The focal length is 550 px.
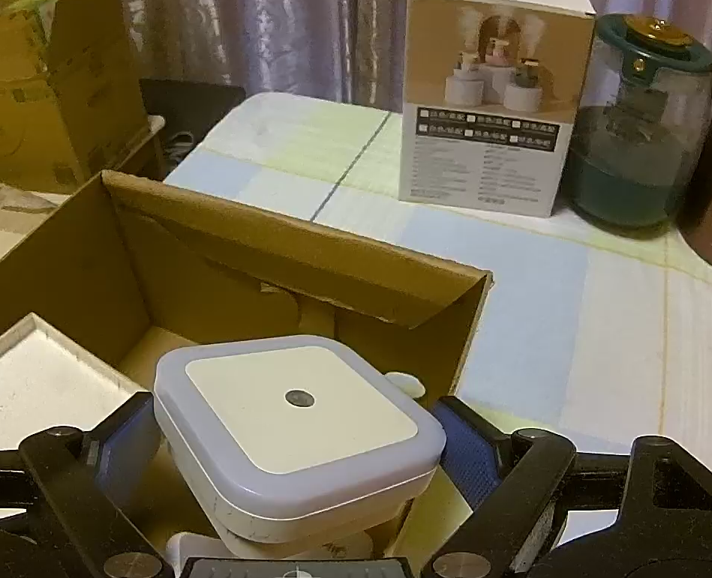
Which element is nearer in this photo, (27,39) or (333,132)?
(333,132)

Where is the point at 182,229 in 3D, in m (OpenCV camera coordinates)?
(-0.088, -0.031, 0.277)

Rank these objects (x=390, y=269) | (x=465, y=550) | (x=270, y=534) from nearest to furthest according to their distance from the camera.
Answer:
(x=465, y=550) < (x=270, y=534) < (x=390, y=269)

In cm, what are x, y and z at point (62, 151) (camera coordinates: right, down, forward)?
(-54.2, -25.7, 92.1)

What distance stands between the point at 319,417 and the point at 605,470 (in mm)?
61

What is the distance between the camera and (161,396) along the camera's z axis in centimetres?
12.1

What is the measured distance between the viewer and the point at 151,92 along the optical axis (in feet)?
5.006

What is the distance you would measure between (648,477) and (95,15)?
107.6 cm

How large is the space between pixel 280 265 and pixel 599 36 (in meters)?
0.293

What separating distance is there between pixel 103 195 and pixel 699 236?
0.455 metres

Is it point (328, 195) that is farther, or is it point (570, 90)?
point (328, 195)

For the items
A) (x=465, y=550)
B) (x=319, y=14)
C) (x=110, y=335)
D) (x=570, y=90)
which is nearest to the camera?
(x=465, y=550)

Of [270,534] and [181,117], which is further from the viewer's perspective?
[181,117]

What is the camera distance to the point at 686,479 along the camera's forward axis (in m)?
0.076

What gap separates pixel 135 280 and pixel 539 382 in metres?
0.263

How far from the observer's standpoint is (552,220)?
0.447 metres

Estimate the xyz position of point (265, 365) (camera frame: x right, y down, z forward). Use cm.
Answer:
(-2.2, 1.9, 13.5)

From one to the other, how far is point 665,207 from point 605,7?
889 mm

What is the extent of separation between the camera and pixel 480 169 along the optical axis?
42.6 centimetres

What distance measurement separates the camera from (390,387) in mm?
136

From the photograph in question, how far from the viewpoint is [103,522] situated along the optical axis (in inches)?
2.52

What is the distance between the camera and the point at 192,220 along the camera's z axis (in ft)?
0.874

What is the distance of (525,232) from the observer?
0.438m
